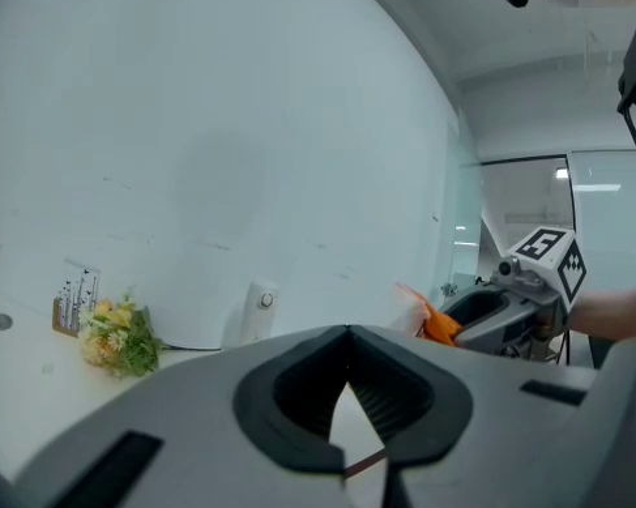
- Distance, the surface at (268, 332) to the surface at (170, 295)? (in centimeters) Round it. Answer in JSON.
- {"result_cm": 22}
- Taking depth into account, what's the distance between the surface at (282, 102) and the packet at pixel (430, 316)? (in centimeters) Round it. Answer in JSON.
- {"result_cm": 57}
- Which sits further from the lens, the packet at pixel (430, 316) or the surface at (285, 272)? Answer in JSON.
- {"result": "surface at (285, 272)"}
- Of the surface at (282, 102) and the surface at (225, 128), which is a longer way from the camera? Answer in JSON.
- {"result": "surface at (282, 102)"}
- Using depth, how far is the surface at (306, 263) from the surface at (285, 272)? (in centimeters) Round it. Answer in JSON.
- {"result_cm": 6}
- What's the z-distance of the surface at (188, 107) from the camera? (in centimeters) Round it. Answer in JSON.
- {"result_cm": 32}
